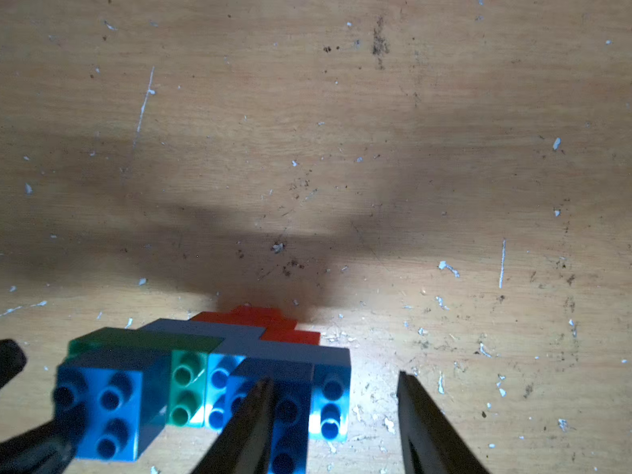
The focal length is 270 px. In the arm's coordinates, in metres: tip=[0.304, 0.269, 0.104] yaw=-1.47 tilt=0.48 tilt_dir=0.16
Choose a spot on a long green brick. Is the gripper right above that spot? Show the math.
Long green brick: pixel (187, 347)
Going straight down, the gripper lands at: (330, 381)
Offset right in the image ≈ -0.060 m
Offset up in the image ≈ 0.008 m
Image right, in the arm's axes = (cos(yaw), sin(yaw)) = (cos(-1.47), sin(-1.47)) = (0.101, -0.995)
Image up, in the arm's axes = (-sin(yaw), cos(yaw)) = (0.995, 0.101)
Move = offset right × image right + offset up × image up = -0.060 × (0.101, -0.995) + 0.008 × (0.995, 0.101) = (0.002, 0.061) m
Goal = tip + move = (0.304, 0.269) + (0.002, 0.061) = (0.306, 0.330) m
Distance to move = √(0.002² + 0.061²) = 0.061 m
Lined up (within 0.02 m)? 0.061 ≥ 0.02, so no
